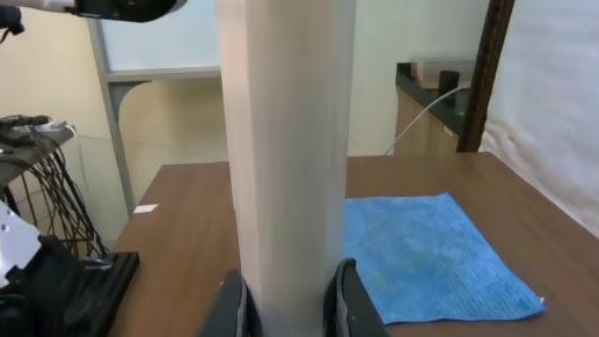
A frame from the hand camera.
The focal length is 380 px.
* **estimated depth of pixel (42,111):** 59.1 inches
* **farther object (pixel (53,23) | pixel (163,315)):** pixel (53,23)
* **depth at pixel (77,114):** 59.3 inches
